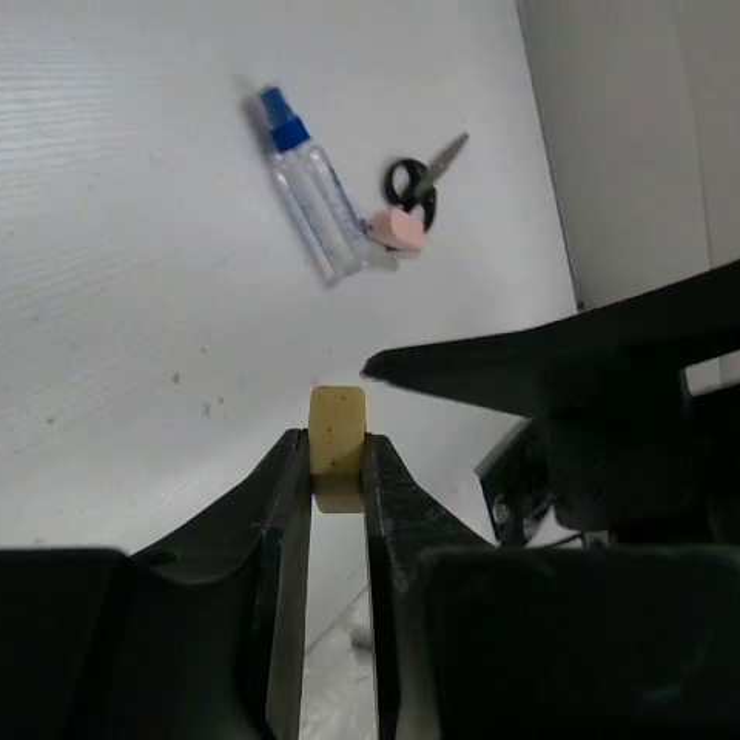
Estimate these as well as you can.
* **width of the pink eraser at (395,230) in scene:** 0.027 m.
* **the pink eraser at (395,230) distance from viewpoint:** 0.429 m.
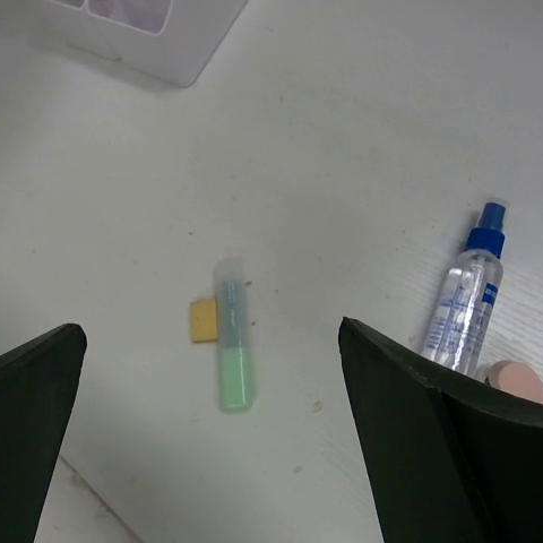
* **the green highlighter at (235,353) distance from viewpoint:** 0.337 m.
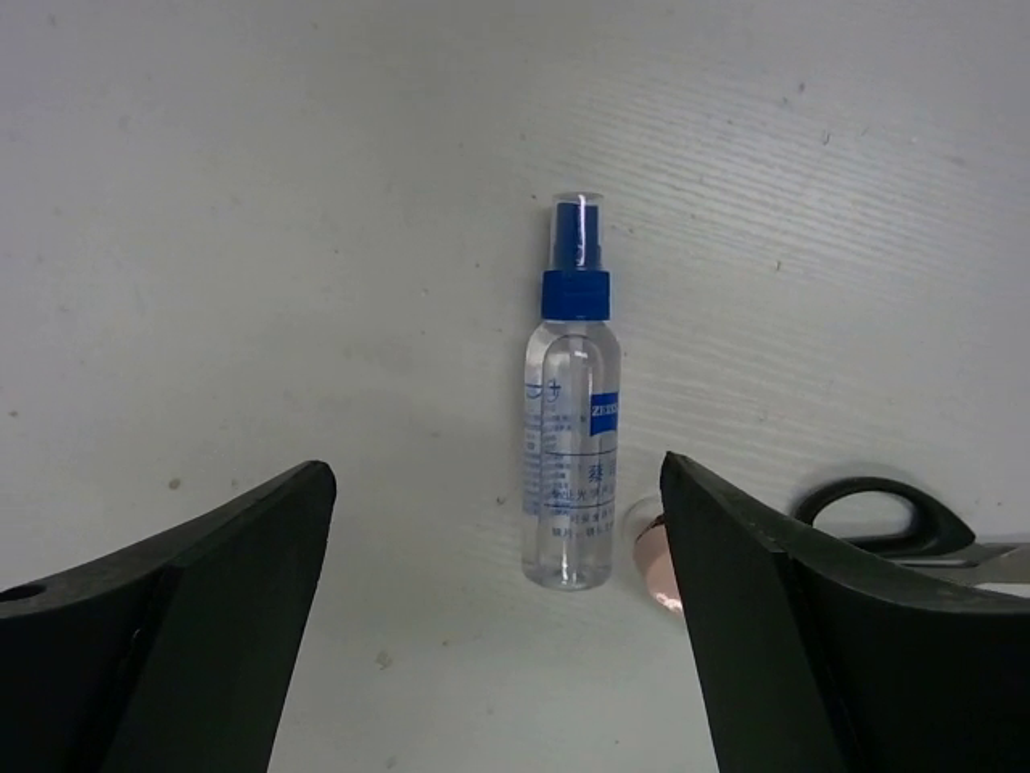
* **the bottle at (573,358) distance from viewpoint:** 0.205 m.
